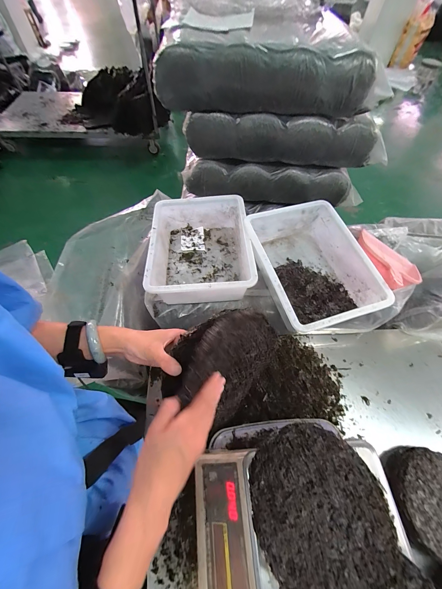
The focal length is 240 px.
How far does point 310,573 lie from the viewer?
0.309m

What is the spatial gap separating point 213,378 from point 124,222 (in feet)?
2.801

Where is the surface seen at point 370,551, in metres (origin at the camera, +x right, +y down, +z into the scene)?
(0.200, 0.345, 0.321)

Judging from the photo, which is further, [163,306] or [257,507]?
[163,306]

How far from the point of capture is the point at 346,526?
0.339 meters

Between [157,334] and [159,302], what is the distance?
1.088 feet

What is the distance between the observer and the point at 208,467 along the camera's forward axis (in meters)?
0.460

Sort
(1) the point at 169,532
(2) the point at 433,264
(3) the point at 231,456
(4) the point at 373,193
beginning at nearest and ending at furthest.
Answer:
(3) the point at 231,456
(1) the point at 169,532
(2) the point at 433,264
(4) the point at 373,193

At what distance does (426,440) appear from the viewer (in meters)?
0.676

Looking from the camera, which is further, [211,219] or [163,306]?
[211,219]

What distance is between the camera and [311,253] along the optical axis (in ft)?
2.551

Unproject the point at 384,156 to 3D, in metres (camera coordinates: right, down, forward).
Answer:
(0.716, -0.605, 1.053)

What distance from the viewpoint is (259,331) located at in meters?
0.395

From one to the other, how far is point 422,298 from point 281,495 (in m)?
0.822

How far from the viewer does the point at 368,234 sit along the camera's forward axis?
848 millimetres

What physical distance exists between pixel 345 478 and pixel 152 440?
1.035 feet

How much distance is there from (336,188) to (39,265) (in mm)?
2026

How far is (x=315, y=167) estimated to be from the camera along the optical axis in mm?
1123

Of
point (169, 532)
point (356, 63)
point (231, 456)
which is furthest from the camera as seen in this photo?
point (356, 63)

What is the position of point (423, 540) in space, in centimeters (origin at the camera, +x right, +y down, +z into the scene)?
(43.2, 52.4, 51.1)

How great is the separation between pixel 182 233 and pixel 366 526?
81.2 cm

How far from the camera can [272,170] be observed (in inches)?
45.00

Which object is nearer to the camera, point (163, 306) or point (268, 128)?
point (163, 306)
